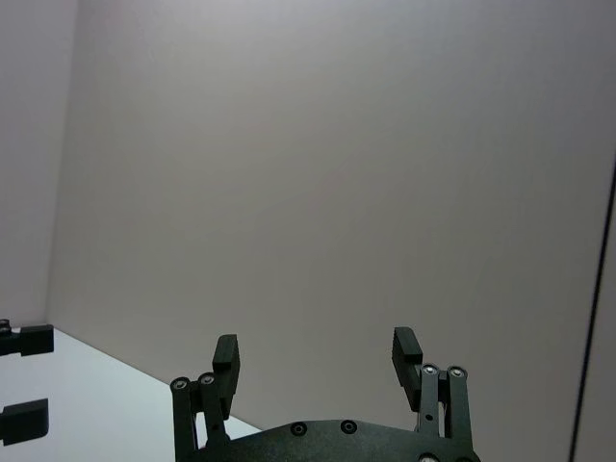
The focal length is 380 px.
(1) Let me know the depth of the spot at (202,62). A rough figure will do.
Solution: Approx. 0.60 m
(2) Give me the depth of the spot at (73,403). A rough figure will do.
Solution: Approx. 0.53 m
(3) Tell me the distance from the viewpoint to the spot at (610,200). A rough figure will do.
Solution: Approx. 0.34 m
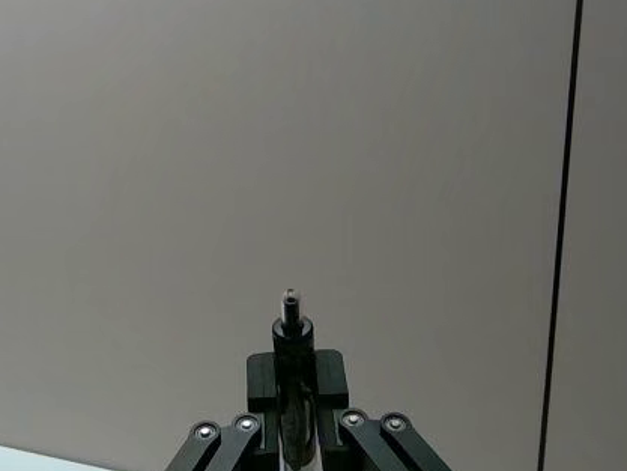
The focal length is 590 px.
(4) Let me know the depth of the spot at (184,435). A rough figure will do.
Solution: Approx. 0.53 m
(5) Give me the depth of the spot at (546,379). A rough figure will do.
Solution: Approx. 0.44 m
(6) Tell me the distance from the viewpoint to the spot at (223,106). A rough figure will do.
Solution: Approx. 0.45 m
